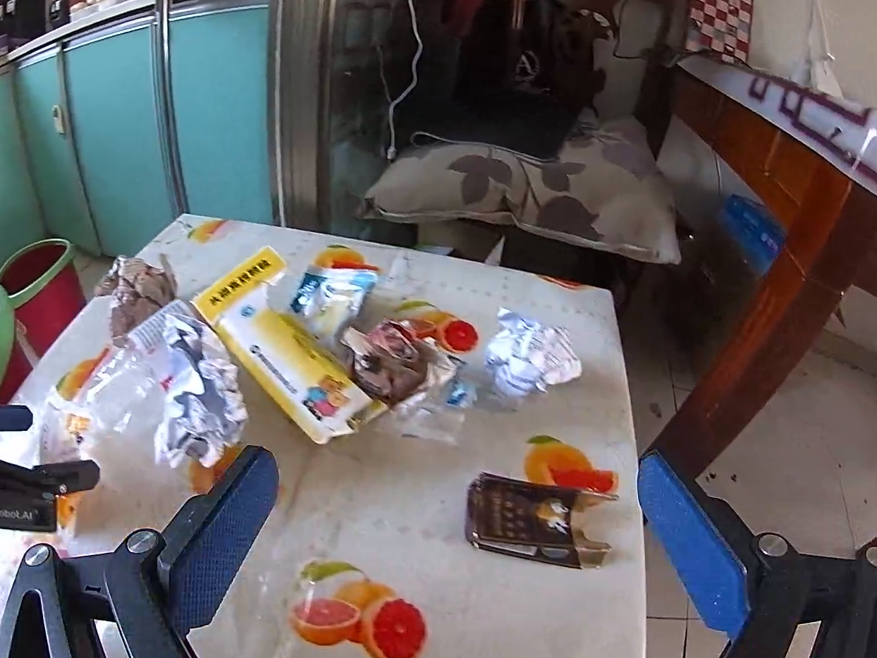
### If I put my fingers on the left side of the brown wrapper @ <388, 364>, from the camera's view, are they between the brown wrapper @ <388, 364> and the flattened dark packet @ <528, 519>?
No.

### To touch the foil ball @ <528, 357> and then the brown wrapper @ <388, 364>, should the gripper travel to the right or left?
Left.

